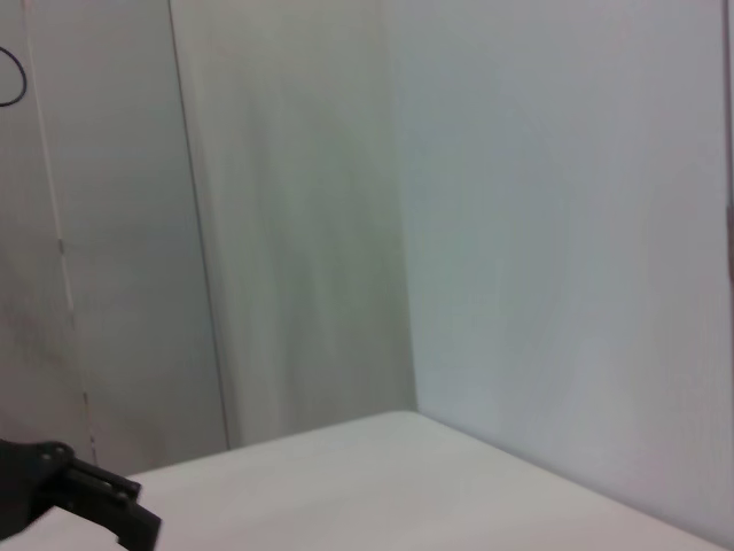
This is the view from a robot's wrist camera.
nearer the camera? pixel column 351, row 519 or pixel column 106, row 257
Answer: Pixel column 351, row 519.
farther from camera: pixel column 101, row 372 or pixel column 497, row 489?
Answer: Pixel column 101, row 372.
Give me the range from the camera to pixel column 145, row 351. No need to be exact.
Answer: Approximately 181 cm.
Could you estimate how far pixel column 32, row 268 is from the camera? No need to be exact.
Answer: Approximately 169 cm.
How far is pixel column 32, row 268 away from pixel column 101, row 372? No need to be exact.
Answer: Approximately 31 cm.
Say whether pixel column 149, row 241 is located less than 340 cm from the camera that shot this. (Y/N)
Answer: Y.
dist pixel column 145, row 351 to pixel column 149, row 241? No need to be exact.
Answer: Approximately 29 cm.
